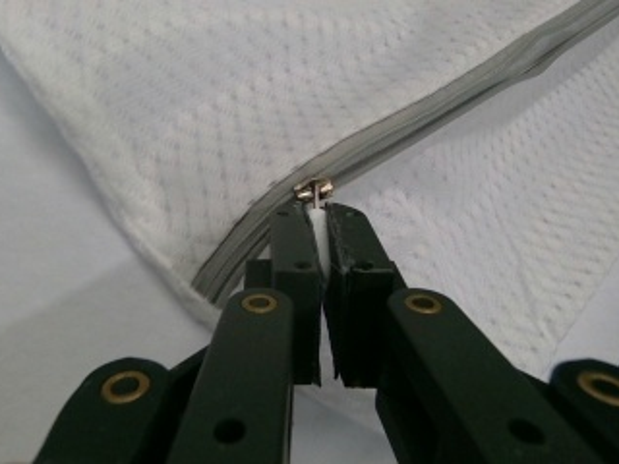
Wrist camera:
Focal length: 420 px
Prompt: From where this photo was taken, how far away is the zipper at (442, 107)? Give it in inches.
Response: About 6.5 inches from the camera.

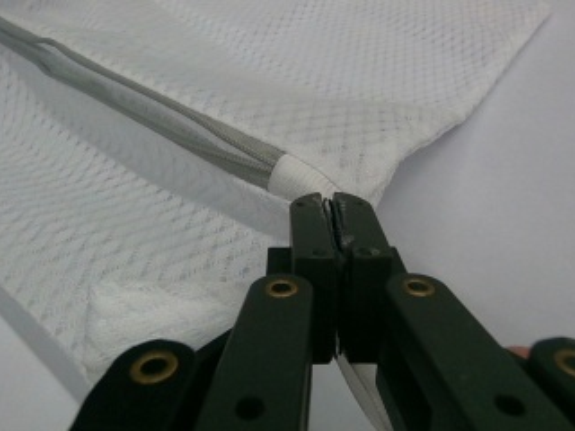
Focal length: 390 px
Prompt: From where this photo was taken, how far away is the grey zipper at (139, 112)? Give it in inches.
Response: About 6.7 inches from the camera.

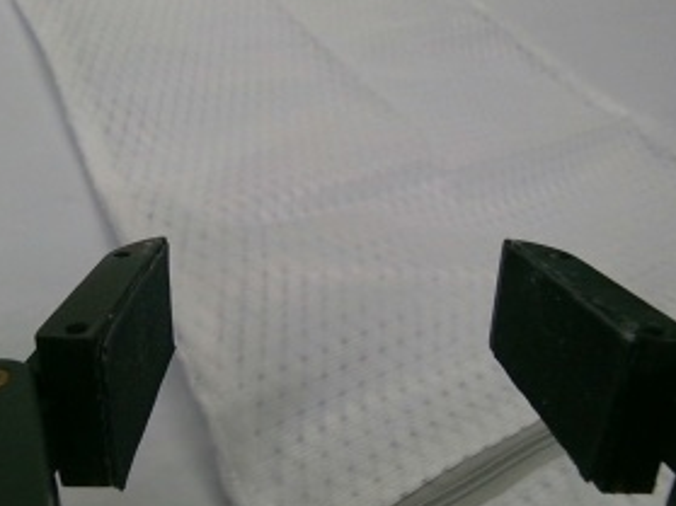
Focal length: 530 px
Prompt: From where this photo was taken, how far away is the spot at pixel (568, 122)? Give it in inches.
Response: About 11.9 inches from the camera.

